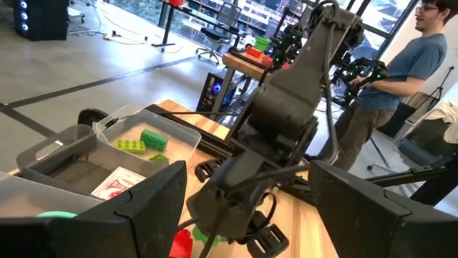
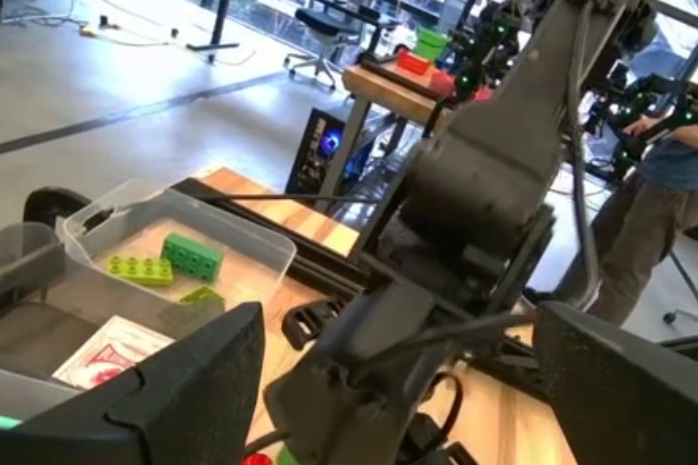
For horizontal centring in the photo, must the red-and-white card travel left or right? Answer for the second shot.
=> Right
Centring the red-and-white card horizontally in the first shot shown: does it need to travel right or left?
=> Right
